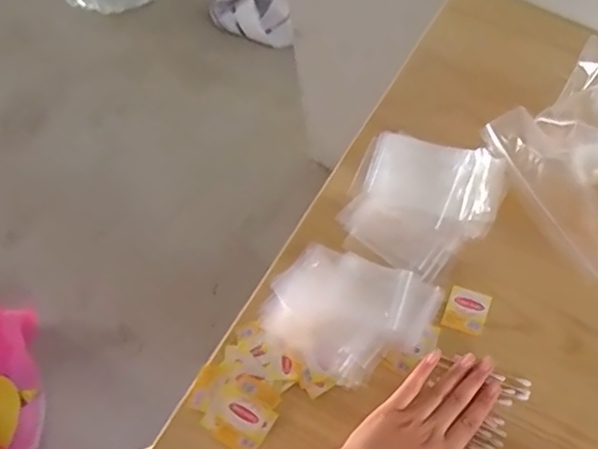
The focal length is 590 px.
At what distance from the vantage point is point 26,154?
135.8 cm

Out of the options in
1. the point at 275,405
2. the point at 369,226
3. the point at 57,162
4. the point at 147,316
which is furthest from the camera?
the point at 57,162

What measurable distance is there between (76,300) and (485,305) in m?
0.87

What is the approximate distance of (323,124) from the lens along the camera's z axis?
1114mm

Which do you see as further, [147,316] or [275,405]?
[147,316]

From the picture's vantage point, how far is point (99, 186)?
50.30 inches

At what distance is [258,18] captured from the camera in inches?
55.84

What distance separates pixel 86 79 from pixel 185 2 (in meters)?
0.28

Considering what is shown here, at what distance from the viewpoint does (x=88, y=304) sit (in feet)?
3.83

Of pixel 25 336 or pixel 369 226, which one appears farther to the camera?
pixel 25 336

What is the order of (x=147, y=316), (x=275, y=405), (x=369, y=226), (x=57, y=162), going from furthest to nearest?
(x=57, y=162) → (x=147, y=316) → (x=369, y=226) → (x=275, y=405)

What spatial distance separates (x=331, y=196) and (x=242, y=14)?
947 millimetres

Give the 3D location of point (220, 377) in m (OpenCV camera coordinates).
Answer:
(-0.066, 0.136, 0.527)

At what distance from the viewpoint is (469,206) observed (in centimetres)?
53.9

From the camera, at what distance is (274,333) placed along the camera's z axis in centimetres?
54.4

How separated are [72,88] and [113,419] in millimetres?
726

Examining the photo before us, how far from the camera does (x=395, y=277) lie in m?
0.55

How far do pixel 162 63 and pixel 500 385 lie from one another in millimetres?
1157

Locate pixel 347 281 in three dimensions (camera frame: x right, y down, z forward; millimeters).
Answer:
(47, 53, 541)

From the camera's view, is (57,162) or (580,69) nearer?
(580,69)

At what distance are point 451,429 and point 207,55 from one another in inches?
44.24

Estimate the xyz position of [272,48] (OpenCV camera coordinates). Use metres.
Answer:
(-0.042, -0.370, 1.369)

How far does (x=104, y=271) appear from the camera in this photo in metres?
1.19
